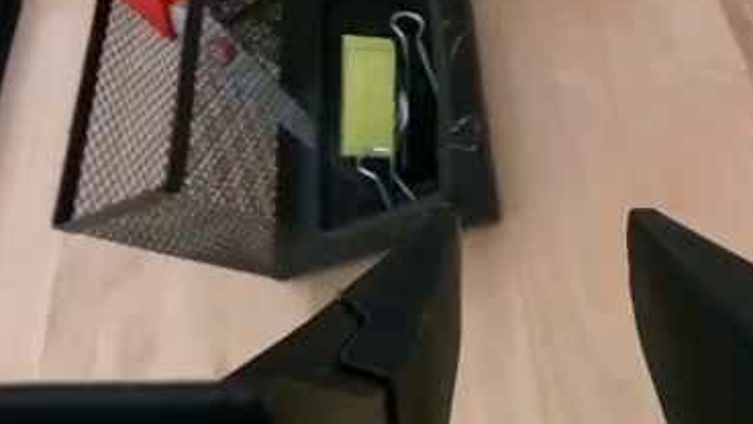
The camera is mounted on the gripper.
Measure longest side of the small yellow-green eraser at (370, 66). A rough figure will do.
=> 48 millimeters.
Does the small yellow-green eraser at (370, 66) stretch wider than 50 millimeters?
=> Nope.
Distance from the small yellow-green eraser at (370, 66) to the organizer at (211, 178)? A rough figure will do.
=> 80 millimeters.
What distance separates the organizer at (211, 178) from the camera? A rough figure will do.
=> 206 millimeters.
